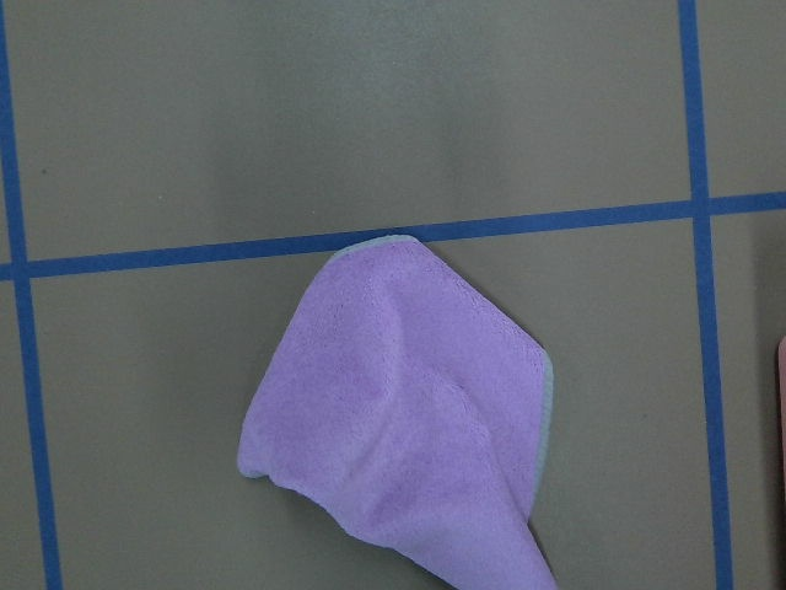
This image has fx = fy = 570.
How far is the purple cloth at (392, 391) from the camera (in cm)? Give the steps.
True span: about 16.5 cm
Opposite edges: (284, 336), (538, 465)
Apparent span = sqrt((538 - 284)^2 + (465 - 336)^2) = 285 px
Distance from the camera = focal length * true span / apparent span = 570 * 16.5 / 285 = 33.0 cm
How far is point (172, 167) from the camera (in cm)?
33.4
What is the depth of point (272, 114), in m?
0.332
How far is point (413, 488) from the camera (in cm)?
30.6
